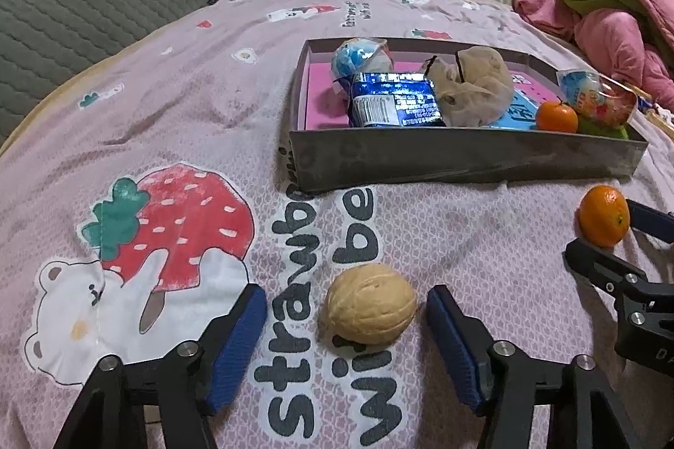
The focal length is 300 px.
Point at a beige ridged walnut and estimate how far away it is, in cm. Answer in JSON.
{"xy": [371, 304], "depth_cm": 9.7}
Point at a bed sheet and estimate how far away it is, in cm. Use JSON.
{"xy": [162, 84], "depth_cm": 27.1}
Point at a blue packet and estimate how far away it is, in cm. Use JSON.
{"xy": [395, 101], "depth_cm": 16.5}
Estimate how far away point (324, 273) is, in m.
0.13
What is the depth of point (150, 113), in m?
0.23
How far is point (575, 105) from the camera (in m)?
0.19
